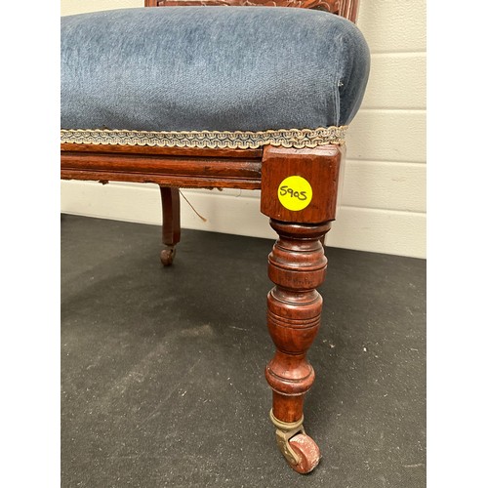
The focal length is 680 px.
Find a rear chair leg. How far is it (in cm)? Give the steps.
Position in the image: (170, 223)
Endpoints: (168, 265), (171, 187)
Apparent span = sqrt((171 - 168)^2 + (265 - 187)^2) = 78 px
True span ≈ 12.5 cm
Depth = focal length * true span / apparent span = 680 * 12.5 / 78 = 109.0 cm
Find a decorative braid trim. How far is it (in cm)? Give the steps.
Position in the image: (209, 138)
Endpoints: (61, 136), (344, 138)
Apparent span = sqrt((344 - 61)^2 + (138 - 136)^2) = 283 px
True span ≈ 23.3 cm
Depth = focal length * true span / apparent span = 680 * 23.3 / 283 = 56.0 cm
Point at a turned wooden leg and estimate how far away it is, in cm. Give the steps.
Position in the image: (296, 281)
Endpoints: (290, 463), (302, 149)
Apparent span = sqrt((302 - 290)^2 + (463 - 149)^2) = 314 px
True span ≈ 26.4 cm
Depth = focal length * true span / apparent span = 680 * 26.4 / 314 = 57.2 cm
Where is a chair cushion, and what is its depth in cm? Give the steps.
Position in the image: (210, 77)
Endpoints: (63, 77), (368, 71)
Apparent span = sqrt((368 - 63)^2 + (77 - 71)^2) = 305 px
True span ≈ 24.1 cm
Depth = focal length * true span / apparent span = 680 * 24.1 / 305 = 53.7 cm
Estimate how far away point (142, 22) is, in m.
0.55
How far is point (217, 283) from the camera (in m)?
1.04
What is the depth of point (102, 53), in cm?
55.2
